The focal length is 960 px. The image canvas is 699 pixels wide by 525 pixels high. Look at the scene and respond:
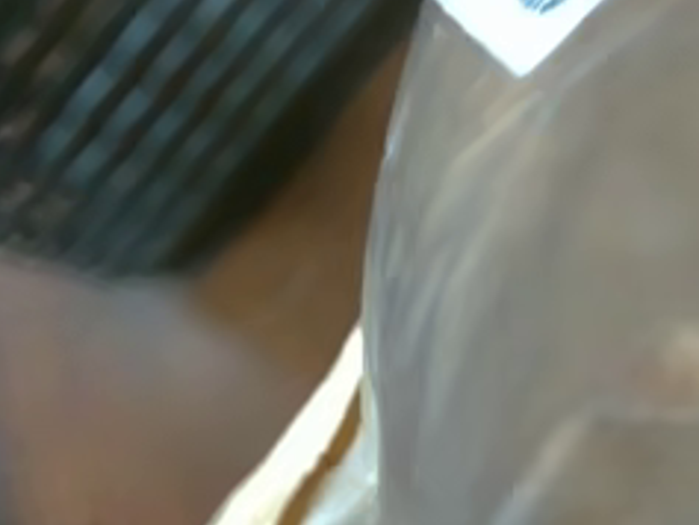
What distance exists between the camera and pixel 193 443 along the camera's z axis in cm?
59.8

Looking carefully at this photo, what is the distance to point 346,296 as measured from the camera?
55.7 centimetres

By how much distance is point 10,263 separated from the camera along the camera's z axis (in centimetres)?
81.7

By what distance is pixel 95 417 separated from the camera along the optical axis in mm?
669

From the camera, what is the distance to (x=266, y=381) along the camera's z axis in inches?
22.60

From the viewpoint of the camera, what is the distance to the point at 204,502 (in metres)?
0.571

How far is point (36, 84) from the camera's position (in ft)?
1.615

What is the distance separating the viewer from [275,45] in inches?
21.29

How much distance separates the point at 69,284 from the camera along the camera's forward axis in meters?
0.749
